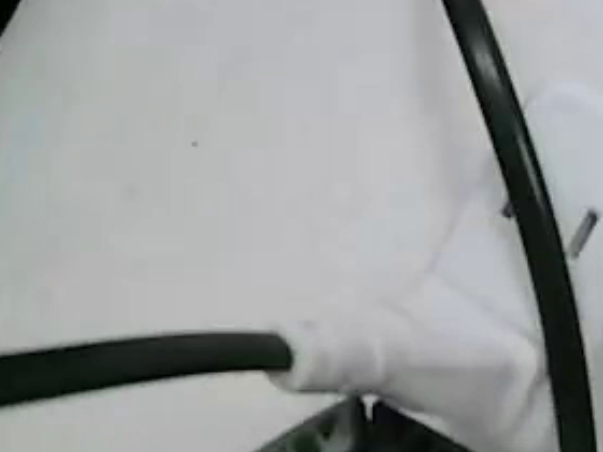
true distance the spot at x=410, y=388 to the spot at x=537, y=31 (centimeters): 7.7
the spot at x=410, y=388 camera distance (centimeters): 13.8
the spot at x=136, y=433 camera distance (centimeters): 21.8
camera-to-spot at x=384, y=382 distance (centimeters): 13.5
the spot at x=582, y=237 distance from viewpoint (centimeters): 14.9
